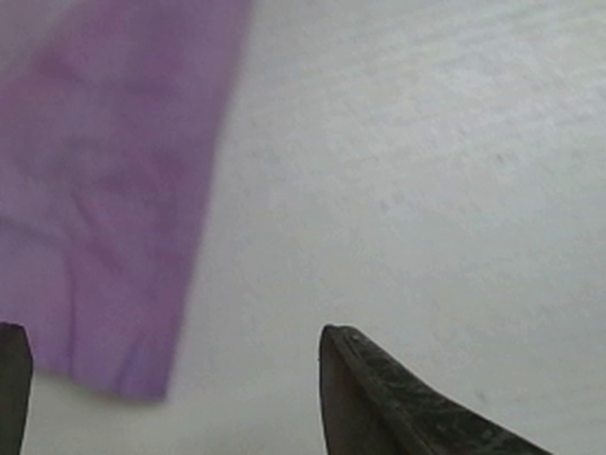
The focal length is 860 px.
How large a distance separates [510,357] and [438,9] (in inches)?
3.38

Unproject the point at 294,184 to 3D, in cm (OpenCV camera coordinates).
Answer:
(-0.3, -1.0, 21.2)

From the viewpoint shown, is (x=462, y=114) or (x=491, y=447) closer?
(x=491, y=447)

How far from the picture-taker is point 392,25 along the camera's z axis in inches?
8.51

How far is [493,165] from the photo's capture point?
0.212 m

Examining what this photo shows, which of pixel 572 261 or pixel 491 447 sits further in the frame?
pixel 572 261

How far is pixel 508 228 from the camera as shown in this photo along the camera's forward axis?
210mm

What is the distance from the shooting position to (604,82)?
213mm

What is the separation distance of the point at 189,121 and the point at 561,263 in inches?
3.72

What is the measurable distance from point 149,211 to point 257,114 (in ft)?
0.118

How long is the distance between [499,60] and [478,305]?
0.059 m

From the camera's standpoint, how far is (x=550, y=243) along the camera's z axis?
8.26 inches

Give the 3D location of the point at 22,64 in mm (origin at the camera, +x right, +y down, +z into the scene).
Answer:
(-69, -40, 205)

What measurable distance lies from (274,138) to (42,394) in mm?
87

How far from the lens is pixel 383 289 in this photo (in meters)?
0.209

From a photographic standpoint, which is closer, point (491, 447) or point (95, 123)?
point (491, 447)

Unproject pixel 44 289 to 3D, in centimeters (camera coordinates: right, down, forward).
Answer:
(-6.3, 1.5, 20.2)

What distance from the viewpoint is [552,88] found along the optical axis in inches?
8.40

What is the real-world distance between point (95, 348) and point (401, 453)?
0.127 metres

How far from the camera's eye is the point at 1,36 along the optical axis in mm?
206

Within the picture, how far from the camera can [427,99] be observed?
21.4cm
